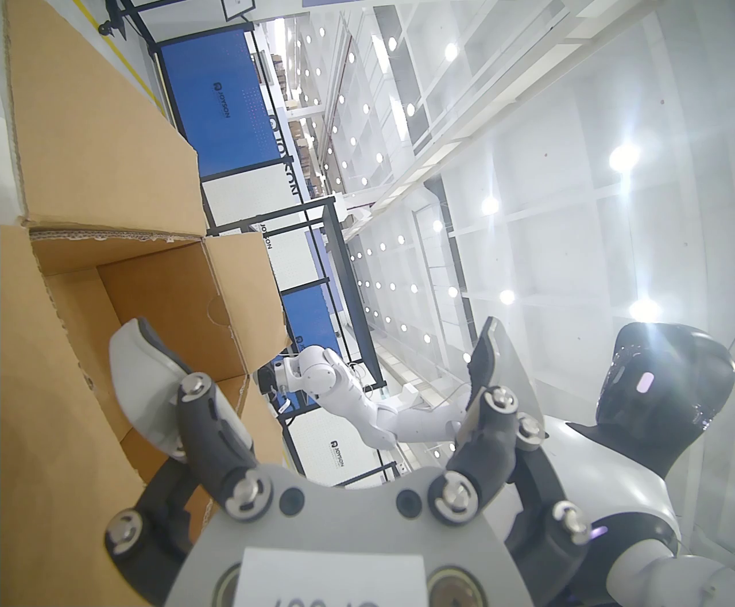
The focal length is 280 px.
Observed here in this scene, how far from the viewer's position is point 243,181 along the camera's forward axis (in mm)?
2827

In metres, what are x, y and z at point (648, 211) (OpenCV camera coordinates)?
(3.935, -1.282, 3.341)

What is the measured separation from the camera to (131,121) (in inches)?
8.06

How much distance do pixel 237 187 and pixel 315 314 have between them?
5.176ft

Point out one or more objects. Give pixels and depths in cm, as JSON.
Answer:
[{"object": "box", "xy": [113, 171], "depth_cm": 18.0}]

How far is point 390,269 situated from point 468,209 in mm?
3010

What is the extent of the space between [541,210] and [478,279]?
1.861 m

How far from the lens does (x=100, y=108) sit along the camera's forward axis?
6.50 inches

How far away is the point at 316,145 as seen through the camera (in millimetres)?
7493

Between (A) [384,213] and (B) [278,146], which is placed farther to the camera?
(A) [384,213]

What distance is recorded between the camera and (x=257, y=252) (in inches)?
19.35

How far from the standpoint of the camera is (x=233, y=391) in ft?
1.329

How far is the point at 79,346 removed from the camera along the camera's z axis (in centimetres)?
30.4

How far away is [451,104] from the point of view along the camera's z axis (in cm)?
479.1

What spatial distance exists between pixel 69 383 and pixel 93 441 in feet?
0.096

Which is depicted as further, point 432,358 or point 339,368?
point 432,358

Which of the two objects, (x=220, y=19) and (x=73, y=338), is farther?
(x=220, y=19)

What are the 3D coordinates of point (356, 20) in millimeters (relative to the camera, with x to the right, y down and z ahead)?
(113, -5875, 5244)
